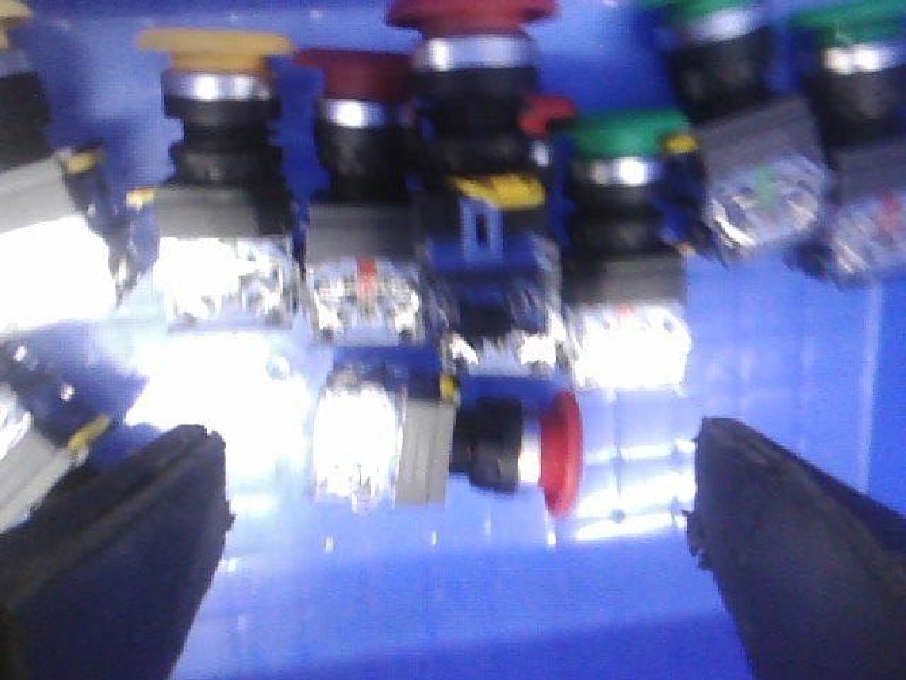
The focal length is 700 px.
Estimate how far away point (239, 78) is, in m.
0.16
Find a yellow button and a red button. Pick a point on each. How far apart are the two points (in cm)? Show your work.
Yellow button: pixel (214, 64), depth ≈ 16.0 cm
Red button: pixel (561, 451), depth ≈ 19.9 cm
Difference in the image plane ≈ 12.8 cm
Depth difference = 19.9 - 16.0 = 3.9 cm
Straight-line distance = √(difference in the image plane² + depth difference²) = √(12.8² + 3.9²) = 13.4 cm
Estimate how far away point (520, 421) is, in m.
0.20
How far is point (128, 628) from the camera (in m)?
0.09
